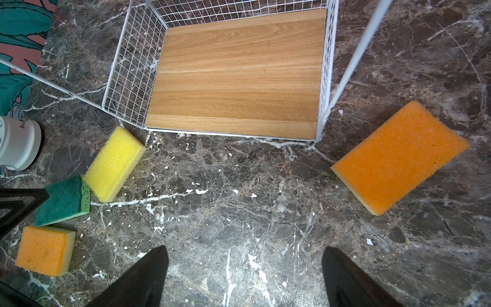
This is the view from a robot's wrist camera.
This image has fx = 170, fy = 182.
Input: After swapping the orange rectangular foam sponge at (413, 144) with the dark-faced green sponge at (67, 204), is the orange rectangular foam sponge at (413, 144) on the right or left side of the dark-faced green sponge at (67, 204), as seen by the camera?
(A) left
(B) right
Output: (A)
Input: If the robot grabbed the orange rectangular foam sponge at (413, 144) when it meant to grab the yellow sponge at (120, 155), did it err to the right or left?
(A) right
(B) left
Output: (A)
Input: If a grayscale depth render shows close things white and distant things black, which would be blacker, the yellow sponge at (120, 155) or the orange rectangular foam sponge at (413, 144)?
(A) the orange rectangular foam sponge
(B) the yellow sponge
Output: (B)
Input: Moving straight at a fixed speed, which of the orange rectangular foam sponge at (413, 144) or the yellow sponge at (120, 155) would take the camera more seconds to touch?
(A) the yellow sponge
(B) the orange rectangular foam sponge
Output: (A)
